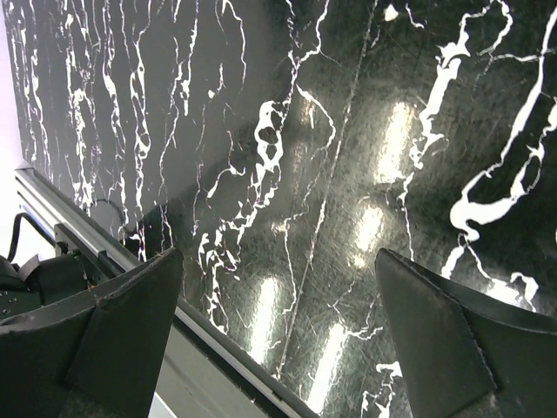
Q: Which would the camera see as farther away: the spot at (357, 99) or the spot at (501, 147)?
A) the spot at (357, 99) B) the spot at (501, 147)
A: A
Q: How far apart, point to point, are the spot at (357, 99) and the spot at (69, 74)?
A) 21.7 cm B) 37.6 cm
A: B
Q: How far does the spot at (322, 268) lie from the point of view of this shot?
A) 37.2 cm B) 21.6 cm
A: B
Q: Report the depth value at the spot at (69, 74).
A) 39.6 cm B) 24.2 cm
A: A
